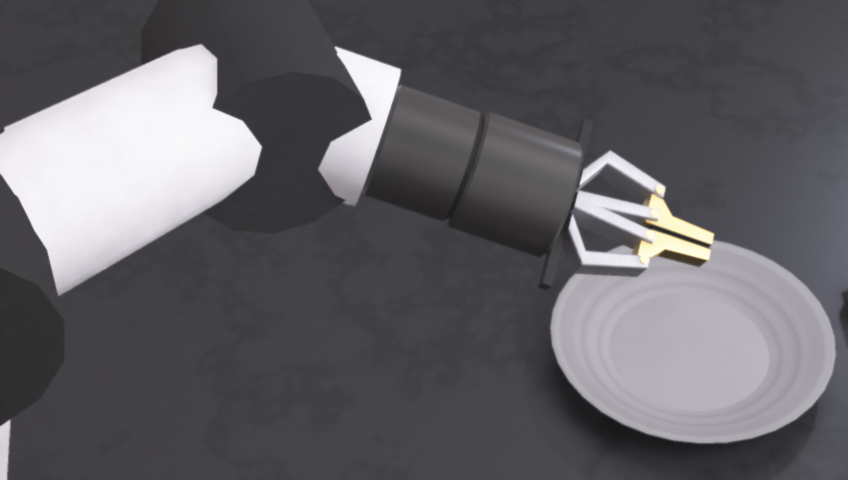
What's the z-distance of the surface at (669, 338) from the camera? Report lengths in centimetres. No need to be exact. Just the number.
103

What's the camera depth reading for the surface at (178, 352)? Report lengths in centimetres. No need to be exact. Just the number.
104

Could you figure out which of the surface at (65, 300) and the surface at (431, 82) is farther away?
surface at (431, 82)

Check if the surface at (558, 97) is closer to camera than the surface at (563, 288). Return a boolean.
false

